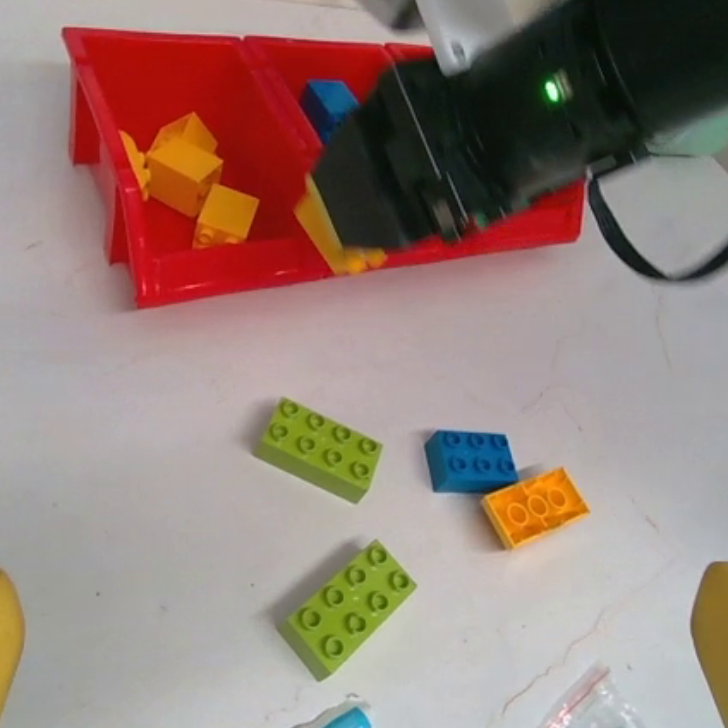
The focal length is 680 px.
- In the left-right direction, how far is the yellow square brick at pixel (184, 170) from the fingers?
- 107 mm to the left.
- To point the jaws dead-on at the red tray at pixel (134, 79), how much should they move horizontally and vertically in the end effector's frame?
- 143 mm to the left and 40 mm up.
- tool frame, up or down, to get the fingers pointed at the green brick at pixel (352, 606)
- Down.
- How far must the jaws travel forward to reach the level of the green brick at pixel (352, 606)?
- About 166 mm.
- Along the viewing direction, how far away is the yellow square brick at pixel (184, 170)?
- About 432 mm.
